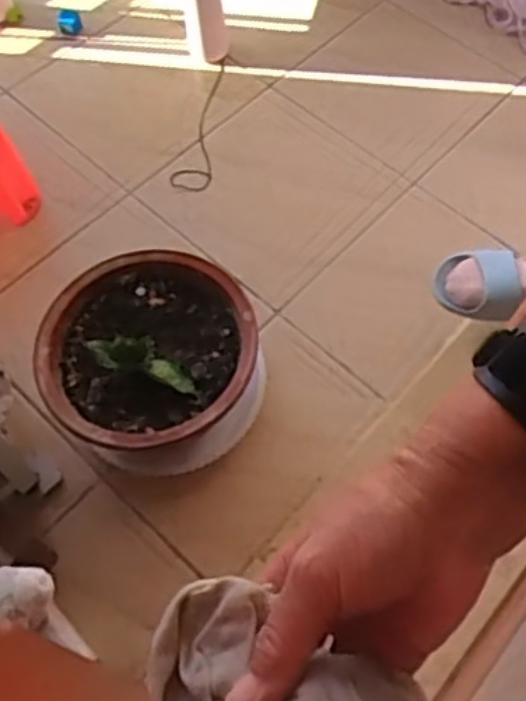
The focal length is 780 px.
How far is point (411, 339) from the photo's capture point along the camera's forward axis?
102.8 cm

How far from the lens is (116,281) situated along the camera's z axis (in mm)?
919

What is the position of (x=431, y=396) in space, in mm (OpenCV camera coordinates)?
(216, 58, 991)

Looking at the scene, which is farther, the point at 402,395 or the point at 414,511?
the point at 402,395

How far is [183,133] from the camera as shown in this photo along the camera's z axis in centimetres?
119.6

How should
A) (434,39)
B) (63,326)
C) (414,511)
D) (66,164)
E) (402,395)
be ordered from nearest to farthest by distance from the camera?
(414,511) < (63,326) < (402,395) < (66,164) < (434,39)

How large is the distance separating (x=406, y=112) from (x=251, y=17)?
337 millimetres

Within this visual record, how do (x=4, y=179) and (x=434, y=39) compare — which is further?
(x=434, y=39)

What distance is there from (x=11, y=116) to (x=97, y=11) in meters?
0.28

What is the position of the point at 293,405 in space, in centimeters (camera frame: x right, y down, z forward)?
(4.0, 6.7, 99.8)

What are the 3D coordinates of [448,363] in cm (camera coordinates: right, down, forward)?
(24.3, 1.6, 100.6)

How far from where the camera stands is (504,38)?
1.27 m

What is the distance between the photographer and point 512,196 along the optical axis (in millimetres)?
1132

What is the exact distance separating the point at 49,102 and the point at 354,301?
573 millimetres

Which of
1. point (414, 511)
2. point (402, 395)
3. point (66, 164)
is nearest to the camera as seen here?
point (414, 511)

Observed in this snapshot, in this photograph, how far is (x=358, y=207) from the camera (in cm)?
113.8

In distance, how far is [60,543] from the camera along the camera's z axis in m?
0.91

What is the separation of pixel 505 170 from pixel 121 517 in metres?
0.75

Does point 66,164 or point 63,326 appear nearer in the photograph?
point 63,326

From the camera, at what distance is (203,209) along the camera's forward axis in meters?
1.14

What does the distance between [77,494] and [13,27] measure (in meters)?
0.80

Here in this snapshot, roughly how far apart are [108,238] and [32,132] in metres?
0.21

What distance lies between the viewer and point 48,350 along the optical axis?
2.827ft
